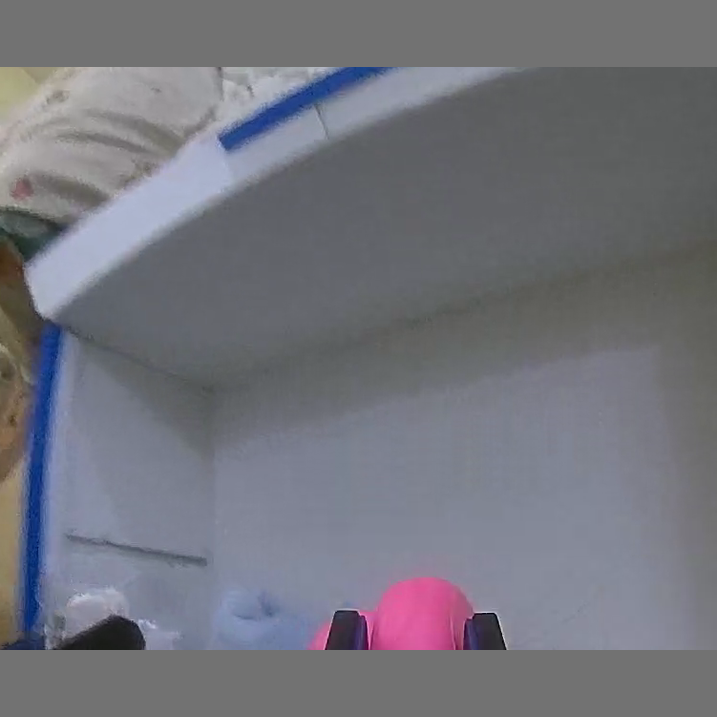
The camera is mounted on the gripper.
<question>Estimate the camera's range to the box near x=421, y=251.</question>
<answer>The distance between the lens and the box near x=421, y=251 is 25 centimeters.</answer>
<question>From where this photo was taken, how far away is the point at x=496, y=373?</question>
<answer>The point at x=496, y=373 is at a depth of 26 centimeters.</answer>
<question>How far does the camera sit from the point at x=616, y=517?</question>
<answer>The camera sees the point at x=616, y=517 at a depth of 21 centimeters.</answer>
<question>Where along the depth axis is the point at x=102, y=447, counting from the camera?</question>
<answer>The point at x=102, y=447 is at a depth of 28 centimeters.</answer>
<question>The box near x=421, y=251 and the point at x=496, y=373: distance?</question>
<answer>The box near x=421, y=251 and the point at x=496, y=373 are 7 centimeters apart.</answer>
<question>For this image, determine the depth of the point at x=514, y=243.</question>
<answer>From the look of it, the point at x=514, y=243 is 24 centimeters from the camera.</answer>
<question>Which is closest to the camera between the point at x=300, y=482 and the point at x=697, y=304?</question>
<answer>Out of the point at x=300, y=482 and the point at x=697, y=304, closest to the camera is the point at x=697, y=304.</answer>
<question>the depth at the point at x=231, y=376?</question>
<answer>The distance between the camera and the point at x=231, y=376 comes out to 35 centimeters.</answer>
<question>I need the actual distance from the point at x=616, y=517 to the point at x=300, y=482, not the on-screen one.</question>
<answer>The Euclidean distance from the point at x=616, y=517 to the point at x=300, y=482 measures 16 centimeters.</answer>
